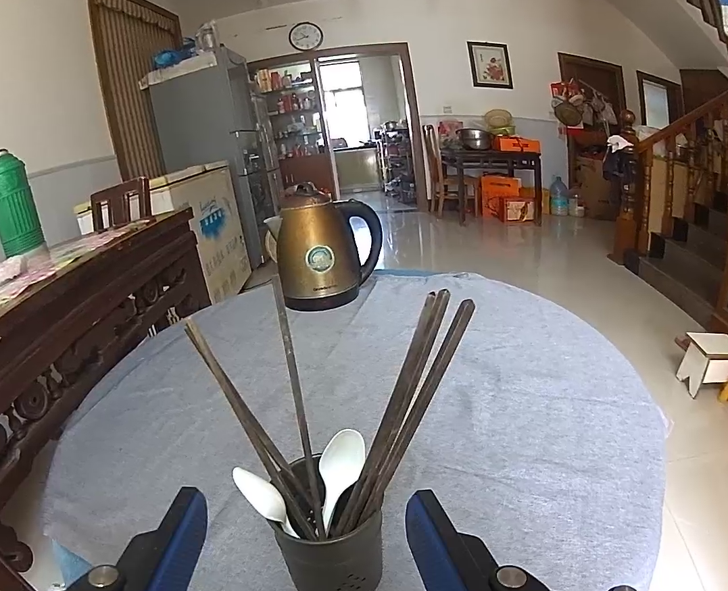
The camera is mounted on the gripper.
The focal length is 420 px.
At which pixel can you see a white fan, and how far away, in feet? white fan not visible
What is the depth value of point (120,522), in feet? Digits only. 1.1
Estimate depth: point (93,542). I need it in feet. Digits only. 1.0
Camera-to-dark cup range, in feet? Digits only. 0.7
